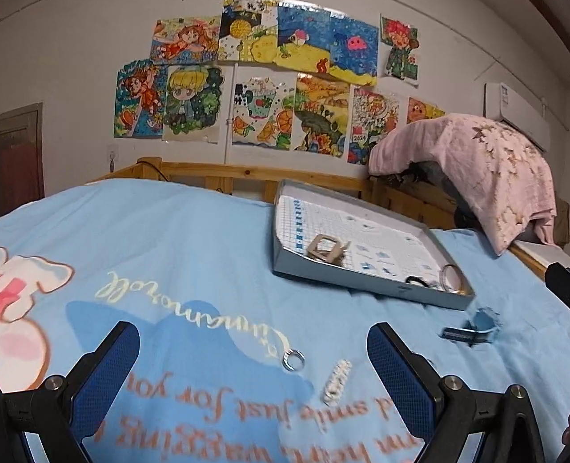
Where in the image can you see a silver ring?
(292, 360)

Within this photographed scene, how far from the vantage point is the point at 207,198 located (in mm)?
417

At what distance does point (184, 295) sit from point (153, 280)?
0.116 ft

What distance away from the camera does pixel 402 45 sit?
1097mm

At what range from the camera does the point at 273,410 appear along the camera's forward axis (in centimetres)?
17.6

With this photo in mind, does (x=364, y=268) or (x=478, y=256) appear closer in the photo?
(x=364, y=268)

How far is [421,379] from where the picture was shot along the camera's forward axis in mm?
69

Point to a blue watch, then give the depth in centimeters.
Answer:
(476,328), 29.0 centimeters

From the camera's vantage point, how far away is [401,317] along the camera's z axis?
332mm

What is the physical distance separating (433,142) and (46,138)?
1711 millimetres

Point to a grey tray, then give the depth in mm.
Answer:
[365, 282], 344 mm

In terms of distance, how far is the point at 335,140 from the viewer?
1229 mm

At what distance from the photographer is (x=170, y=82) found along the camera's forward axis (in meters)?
1.011

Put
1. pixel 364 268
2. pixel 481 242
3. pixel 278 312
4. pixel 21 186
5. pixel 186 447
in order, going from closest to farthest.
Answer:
pixel 186 447
pixel 278 312
pixel 364 268
pixel 481 242
pixel 21 186

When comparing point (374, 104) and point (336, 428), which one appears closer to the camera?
point (336, 428)

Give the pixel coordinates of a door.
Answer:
[5, 168]

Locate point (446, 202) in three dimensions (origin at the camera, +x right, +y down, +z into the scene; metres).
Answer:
(0.579, -0.109, 0.857)

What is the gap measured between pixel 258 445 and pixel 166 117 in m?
1.238

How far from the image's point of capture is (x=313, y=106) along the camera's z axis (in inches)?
45.64

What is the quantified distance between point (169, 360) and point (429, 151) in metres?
0.895

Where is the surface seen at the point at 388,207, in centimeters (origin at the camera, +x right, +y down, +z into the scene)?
(49.0, -11.6, 123.3)
